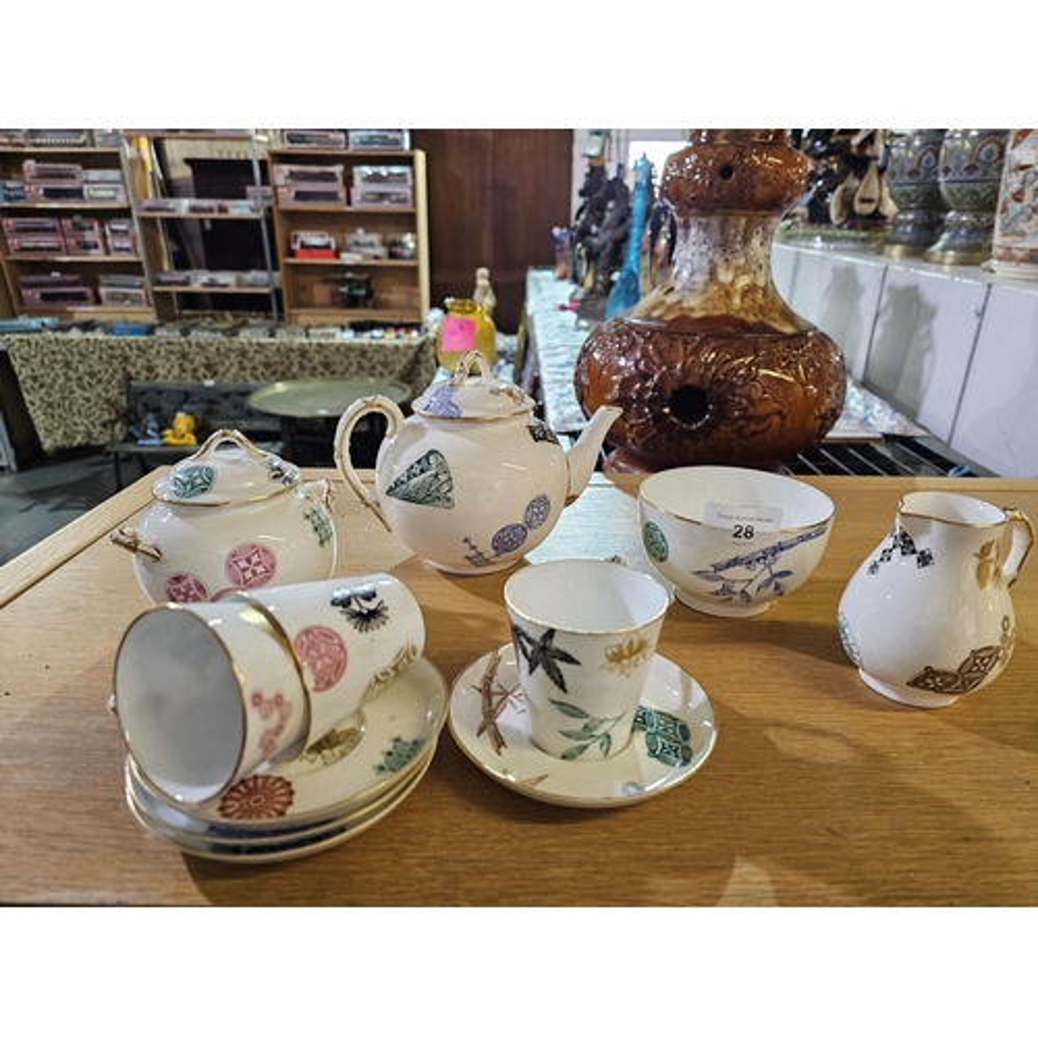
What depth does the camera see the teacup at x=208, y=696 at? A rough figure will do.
16 in.
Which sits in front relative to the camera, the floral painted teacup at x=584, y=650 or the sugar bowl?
The floral painted teacup.
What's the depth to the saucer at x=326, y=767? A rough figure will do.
16 in.
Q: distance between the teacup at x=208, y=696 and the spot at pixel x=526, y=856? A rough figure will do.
6 in.
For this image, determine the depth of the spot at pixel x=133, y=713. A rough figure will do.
16 in.
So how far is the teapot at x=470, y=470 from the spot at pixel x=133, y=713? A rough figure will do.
9 in.
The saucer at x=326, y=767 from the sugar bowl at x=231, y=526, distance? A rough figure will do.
6 in.
